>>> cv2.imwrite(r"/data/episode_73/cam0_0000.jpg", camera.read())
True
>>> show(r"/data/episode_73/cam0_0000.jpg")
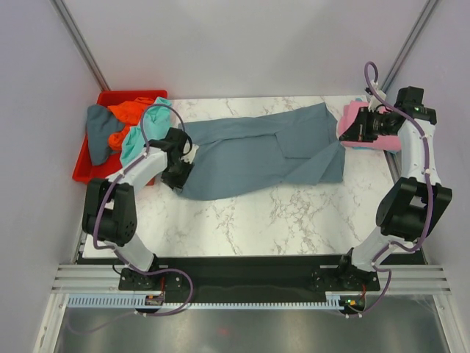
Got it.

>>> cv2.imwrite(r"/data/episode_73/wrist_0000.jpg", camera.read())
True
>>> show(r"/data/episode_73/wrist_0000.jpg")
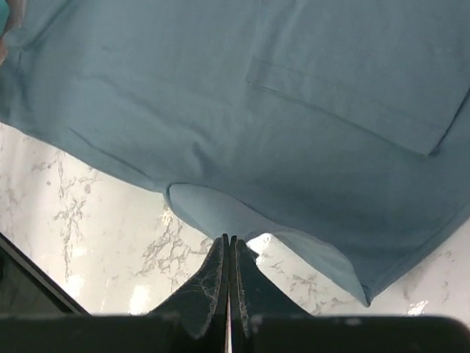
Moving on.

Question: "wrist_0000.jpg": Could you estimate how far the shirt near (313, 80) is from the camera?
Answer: It's roughly 347 mm from the lens.

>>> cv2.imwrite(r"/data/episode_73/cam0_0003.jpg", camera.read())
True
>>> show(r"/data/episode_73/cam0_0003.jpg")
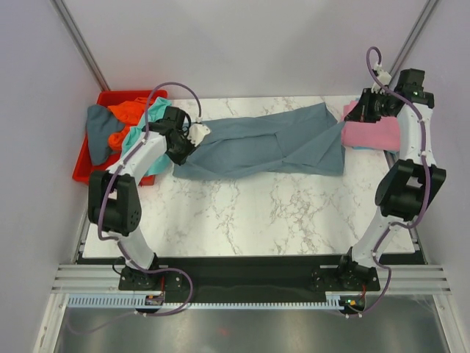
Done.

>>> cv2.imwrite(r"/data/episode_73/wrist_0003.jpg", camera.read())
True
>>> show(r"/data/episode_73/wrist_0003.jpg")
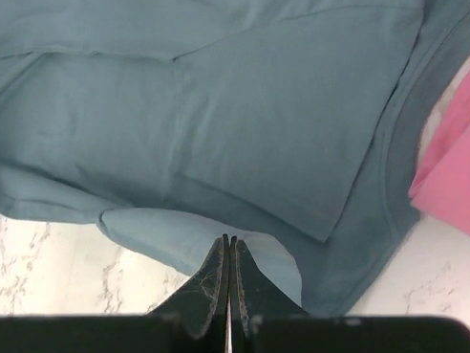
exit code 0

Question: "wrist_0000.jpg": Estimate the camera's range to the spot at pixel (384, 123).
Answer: The depth is 314 mm.

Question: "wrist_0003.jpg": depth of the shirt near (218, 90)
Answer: The depth is 392 mm.

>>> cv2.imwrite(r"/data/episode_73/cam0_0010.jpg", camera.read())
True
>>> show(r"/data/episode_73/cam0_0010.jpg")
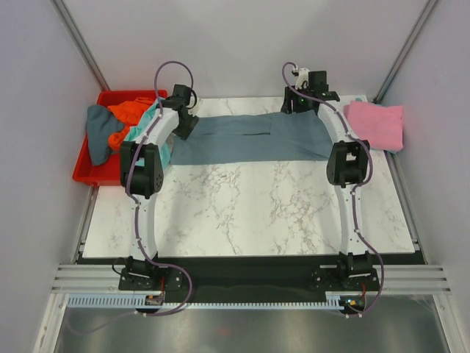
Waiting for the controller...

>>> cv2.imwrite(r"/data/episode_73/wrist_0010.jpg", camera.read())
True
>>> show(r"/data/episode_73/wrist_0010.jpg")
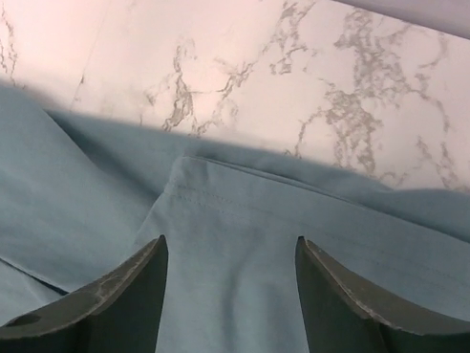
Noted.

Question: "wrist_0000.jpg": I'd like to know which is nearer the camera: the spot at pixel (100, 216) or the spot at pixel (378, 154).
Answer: The spot at pixel (378, 154), I think.

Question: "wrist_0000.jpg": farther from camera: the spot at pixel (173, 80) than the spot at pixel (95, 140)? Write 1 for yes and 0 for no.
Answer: 0

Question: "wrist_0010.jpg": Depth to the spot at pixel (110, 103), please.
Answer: That's 239 mm.

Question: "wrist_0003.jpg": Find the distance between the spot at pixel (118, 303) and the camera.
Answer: Approximately 448 mm.

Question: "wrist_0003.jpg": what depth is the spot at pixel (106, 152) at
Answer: Maybe 459 mm.

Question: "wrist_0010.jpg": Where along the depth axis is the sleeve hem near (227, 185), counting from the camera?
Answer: Close to 210 mm.

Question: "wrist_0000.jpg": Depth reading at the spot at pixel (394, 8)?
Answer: It's about 310 mm away.

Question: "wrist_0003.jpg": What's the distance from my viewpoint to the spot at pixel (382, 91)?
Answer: I'd estimate 321 mm.

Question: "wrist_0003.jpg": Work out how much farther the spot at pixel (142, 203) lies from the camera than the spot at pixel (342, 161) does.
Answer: The spot at pixel (142, 203) is farther by 98 mm.

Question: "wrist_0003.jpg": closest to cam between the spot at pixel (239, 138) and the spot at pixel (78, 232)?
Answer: The spot at pixel (239, 138).

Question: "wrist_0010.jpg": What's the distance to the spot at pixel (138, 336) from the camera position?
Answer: Estimated at 102 mm.

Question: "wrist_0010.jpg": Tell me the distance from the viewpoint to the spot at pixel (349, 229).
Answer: I'd say 198 mm.

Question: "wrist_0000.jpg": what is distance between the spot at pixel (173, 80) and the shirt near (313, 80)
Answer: Just about 169 mm.

